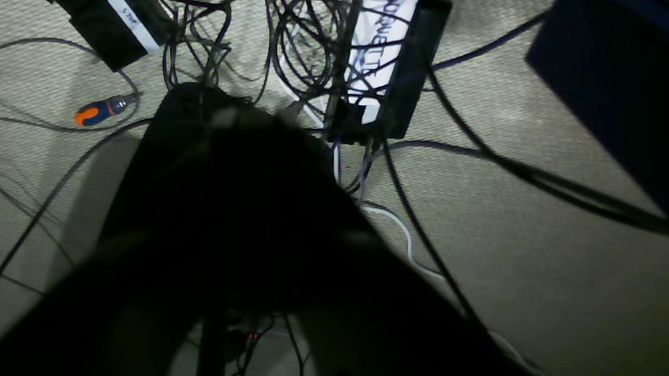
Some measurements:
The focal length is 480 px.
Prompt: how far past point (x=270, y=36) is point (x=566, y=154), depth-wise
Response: 15.1 centimetres

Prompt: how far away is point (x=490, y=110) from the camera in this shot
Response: 76.8 centimetres

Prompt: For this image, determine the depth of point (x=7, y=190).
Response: 78.9 centimetres

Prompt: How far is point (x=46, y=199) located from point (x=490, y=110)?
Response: 77.9 centimetres

